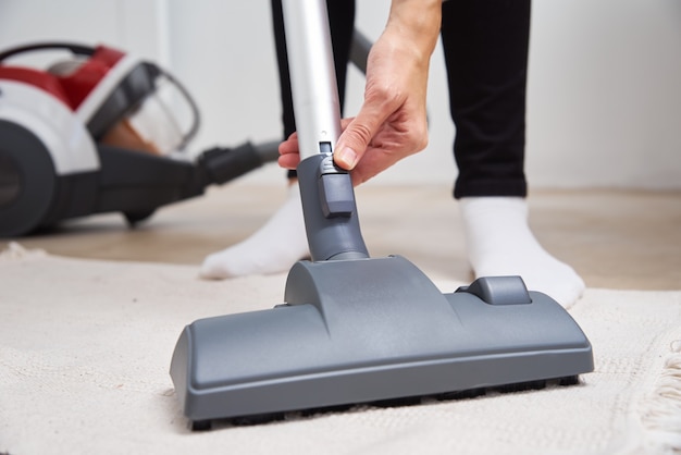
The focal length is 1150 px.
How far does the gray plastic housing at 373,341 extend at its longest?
roughly 0.255 m
